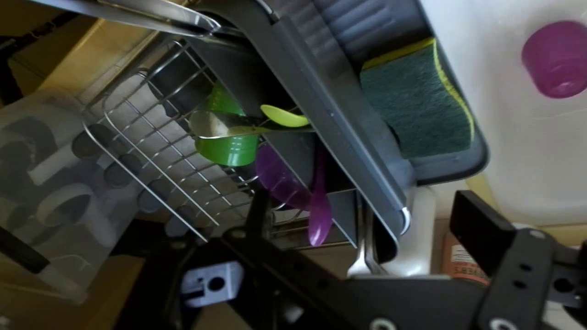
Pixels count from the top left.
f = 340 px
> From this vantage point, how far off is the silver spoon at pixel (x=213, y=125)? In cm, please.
29.5 cm
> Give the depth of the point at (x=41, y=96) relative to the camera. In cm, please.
60.5 cm
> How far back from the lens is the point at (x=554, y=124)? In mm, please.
502 mm
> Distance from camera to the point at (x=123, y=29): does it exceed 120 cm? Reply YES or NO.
NO
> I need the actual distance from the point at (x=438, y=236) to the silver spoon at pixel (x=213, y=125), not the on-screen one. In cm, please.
39.5 cm
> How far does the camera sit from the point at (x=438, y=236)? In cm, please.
52.0 cm
